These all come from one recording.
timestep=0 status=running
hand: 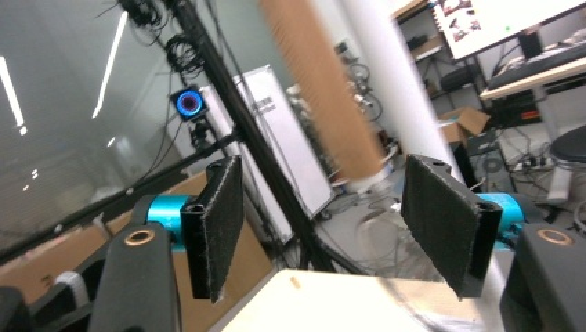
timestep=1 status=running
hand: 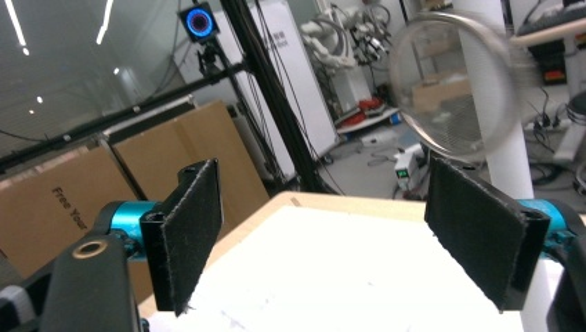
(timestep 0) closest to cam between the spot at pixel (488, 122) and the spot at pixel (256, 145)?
spot at pixel (256, 145)
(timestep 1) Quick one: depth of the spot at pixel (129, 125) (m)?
1.93
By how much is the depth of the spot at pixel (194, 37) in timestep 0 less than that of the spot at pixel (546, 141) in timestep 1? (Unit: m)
0.24
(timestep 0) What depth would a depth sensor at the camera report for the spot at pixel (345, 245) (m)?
2.01
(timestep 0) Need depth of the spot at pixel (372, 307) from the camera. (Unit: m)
0.48
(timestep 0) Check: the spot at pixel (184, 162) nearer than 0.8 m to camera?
no
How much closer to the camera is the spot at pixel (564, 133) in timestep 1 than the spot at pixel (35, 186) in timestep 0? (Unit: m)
0.60
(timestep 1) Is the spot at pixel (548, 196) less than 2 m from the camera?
yes
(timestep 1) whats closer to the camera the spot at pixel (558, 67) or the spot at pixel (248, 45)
spot at pixel (248, 45)
